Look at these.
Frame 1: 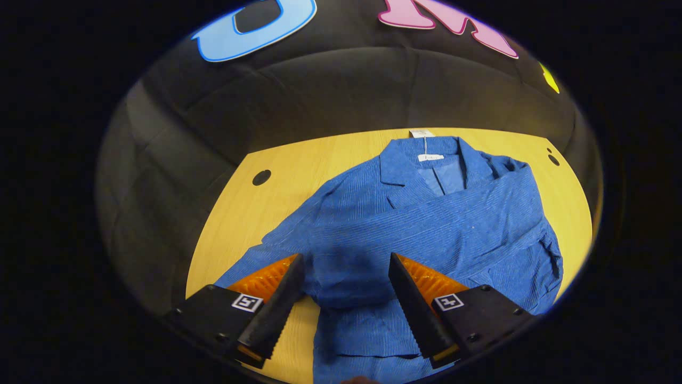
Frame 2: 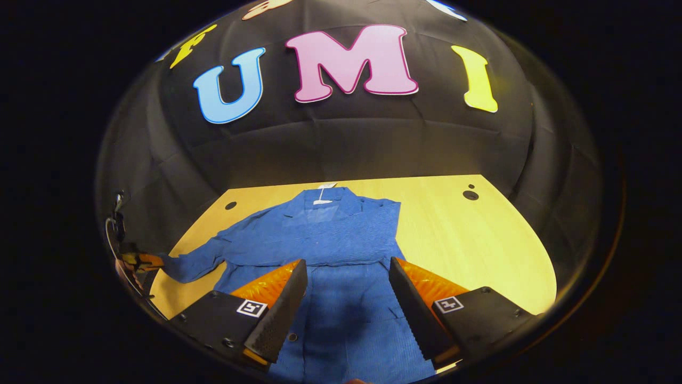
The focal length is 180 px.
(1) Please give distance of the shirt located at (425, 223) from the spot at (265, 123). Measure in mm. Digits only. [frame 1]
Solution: 468
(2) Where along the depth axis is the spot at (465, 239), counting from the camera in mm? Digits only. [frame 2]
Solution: 304
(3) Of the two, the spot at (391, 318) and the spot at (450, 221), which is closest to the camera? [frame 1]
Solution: spot at (391, 318)
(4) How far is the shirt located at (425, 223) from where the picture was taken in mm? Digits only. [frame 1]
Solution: 215
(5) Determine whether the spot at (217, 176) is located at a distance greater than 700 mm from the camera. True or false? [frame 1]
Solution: false
